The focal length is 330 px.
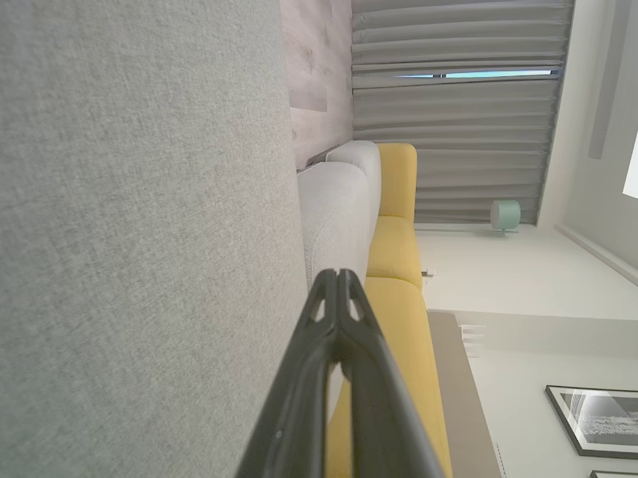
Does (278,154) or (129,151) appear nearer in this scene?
(129,151)

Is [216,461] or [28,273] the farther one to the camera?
[216,461]

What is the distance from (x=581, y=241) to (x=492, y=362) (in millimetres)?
1783

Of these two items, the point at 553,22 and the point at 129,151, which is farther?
the point at 553,22

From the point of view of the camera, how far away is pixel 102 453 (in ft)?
0.411

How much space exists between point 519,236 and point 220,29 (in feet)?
11.473

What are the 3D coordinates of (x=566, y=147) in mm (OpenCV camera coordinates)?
(2403, -893, 3019)

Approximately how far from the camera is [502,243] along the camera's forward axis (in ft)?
9.664

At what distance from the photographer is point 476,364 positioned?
1.833 m

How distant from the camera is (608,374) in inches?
65.62

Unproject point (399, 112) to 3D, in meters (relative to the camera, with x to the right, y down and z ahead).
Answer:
(0.818, -1.291, 3.317)

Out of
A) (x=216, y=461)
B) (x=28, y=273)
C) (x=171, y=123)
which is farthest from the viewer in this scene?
(x=216, y=461)

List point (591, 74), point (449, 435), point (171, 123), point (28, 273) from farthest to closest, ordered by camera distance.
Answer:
point (591, 74) → point (449, 435) → point (171, 123) → point (28, 273)

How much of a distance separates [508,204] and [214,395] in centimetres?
328.3

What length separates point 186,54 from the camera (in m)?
0.176

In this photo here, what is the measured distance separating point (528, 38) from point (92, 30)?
12.571 ft

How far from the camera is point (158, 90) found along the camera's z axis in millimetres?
157

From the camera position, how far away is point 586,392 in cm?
153.6

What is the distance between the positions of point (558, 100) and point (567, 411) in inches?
111.04

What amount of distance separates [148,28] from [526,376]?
85.71 inches

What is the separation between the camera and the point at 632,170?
7.595 ft

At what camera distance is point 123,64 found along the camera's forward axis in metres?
0.137

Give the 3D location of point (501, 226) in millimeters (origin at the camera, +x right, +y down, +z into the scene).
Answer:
(1717, -124, 2967)
